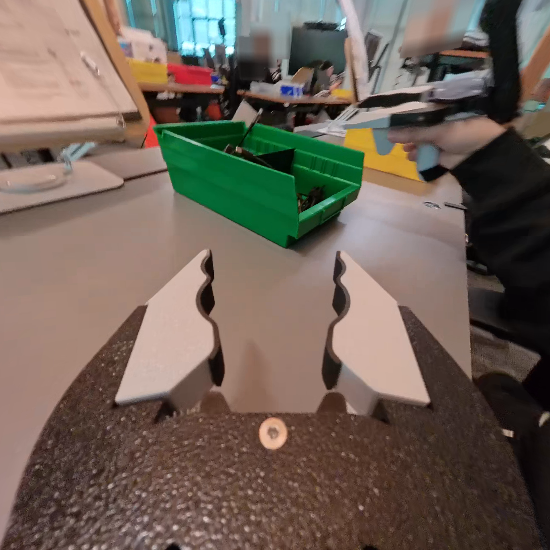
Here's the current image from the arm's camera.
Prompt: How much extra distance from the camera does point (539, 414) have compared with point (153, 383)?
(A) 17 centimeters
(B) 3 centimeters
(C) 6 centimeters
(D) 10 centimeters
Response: A

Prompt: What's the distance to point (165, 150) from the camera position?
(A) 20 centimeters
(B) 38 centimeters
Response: B

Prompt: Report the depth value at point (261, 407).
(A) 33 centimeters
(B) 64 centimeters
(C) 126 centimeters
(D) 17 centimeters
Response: D

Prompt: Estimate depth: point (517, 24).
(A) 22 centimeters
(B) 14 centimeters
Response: A

